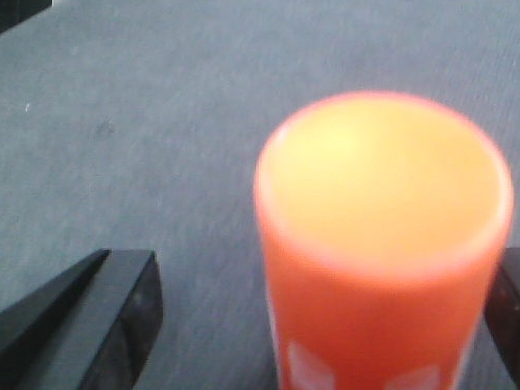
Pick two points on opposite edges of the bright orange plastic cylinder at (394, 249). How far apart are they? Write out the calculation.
Real size ≈ 3.5 cm
Opposite edges: (263, 249), (503, 249)
Size in the image = 503 - 263 = 240 px
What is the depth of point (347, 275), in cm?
6.7
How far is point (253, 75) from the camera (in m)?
0.259
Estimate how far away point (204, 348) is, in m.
0.155
